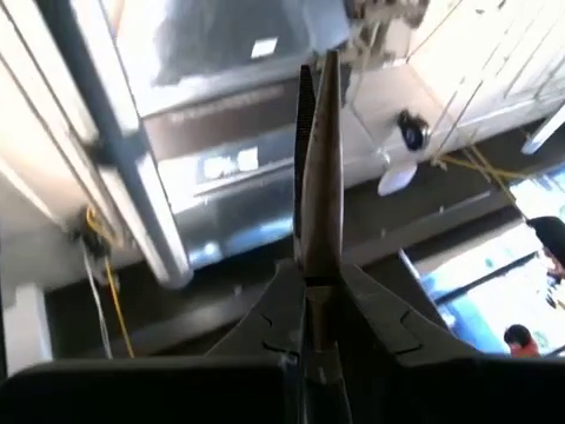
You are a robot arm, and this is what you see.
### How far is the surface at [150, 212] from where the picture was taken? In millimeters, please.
1584 millimeters.

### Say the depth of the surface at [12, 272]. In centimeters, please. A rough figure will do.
273 centimeters.

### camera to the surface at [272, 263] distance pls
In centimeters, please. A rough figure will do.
334 centimeters.

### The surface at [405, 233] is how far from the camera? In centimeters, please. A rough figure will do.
353 centimeters.

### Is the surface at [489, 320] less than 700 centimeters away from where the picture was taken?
Yes.

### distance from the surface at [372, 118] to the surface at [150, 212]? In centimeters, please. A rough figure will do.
207 centimeters.

